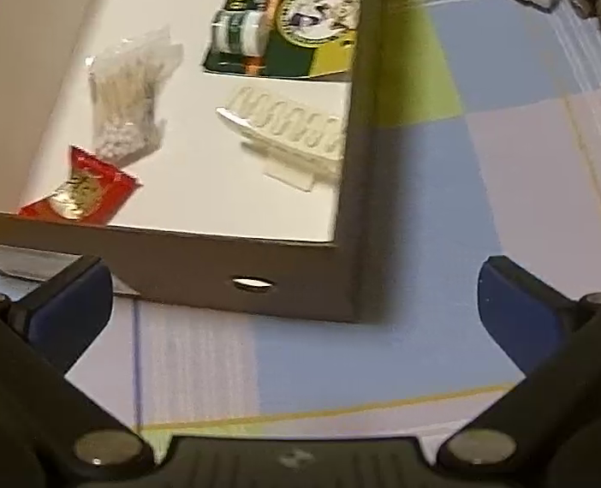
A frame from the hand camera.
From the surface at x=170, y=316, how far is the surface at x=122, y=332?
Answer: 3.2 cm
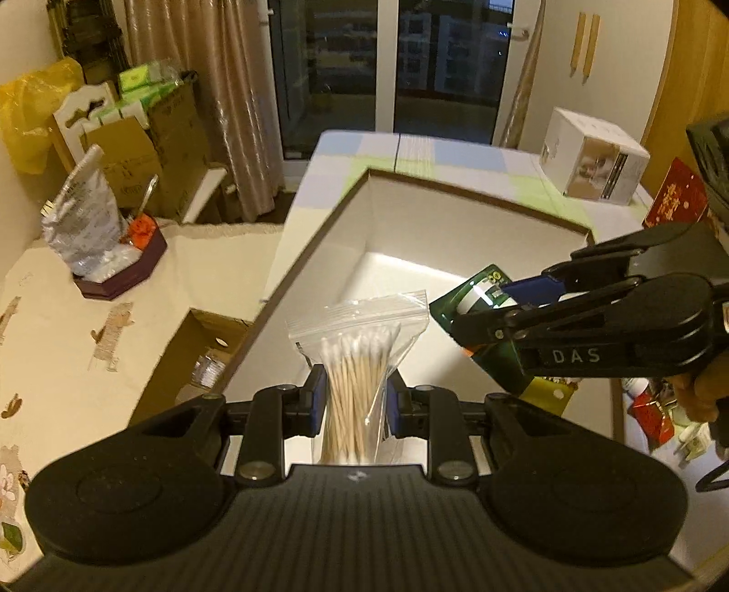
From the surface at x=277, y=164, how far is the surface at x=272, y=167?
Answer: 7.6 cm
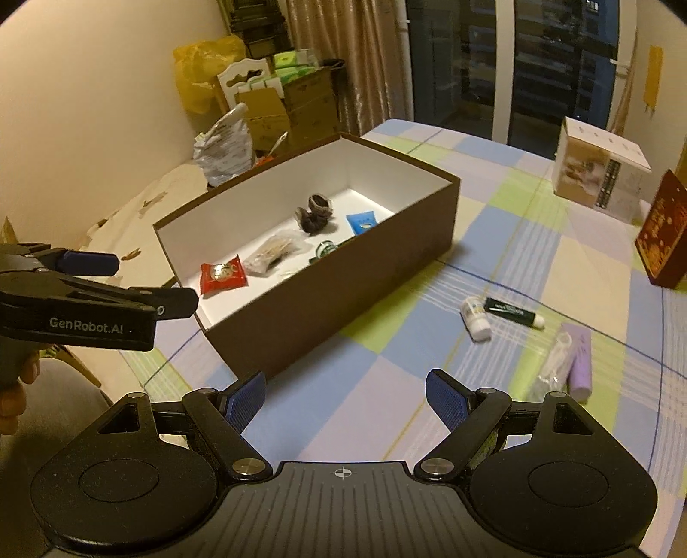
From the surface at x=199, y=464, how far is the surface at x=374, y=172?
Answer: 49.8 cm
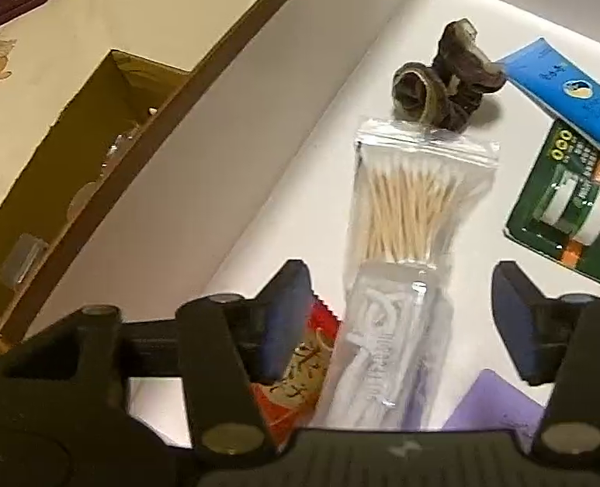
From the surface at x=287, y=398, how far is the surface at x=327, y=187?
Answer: 11.5 cm
